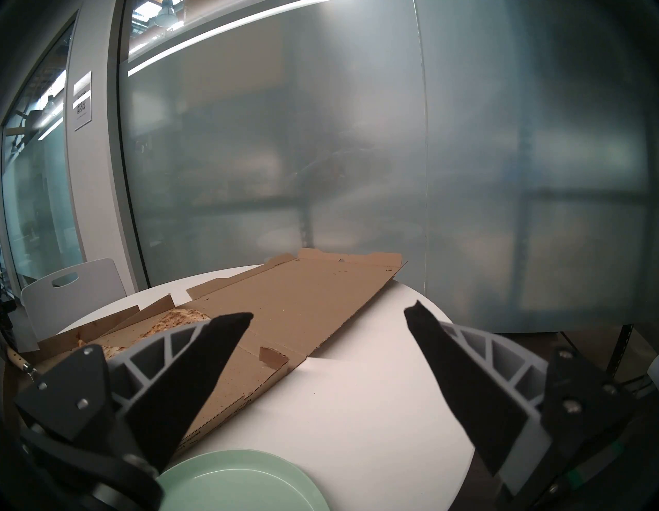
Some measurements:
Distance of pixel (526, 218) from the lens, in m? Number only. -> 0.730
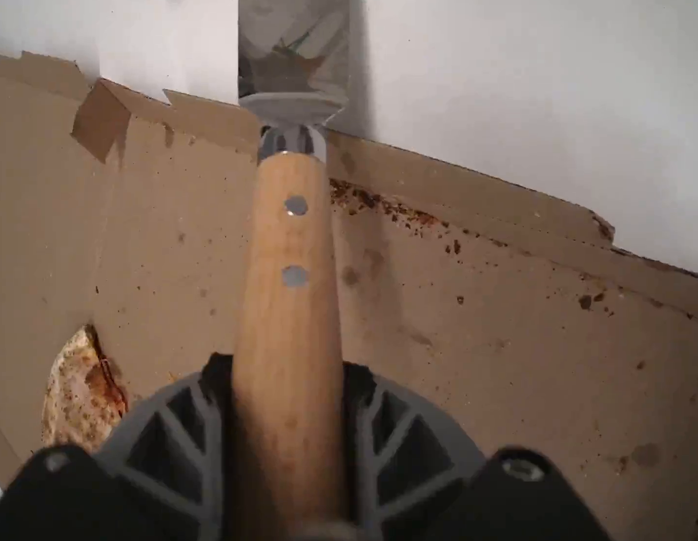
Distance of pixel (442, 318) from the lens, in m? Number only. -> 0.223
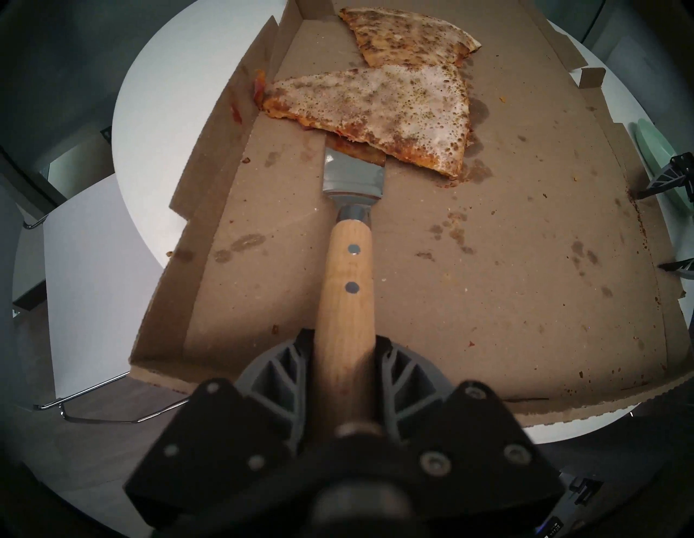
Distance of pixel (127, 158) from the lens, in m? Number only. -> 0.196
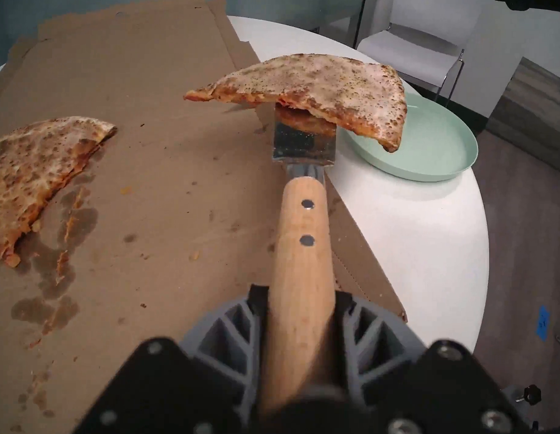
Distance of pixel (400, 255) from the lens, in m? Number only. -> 0.267
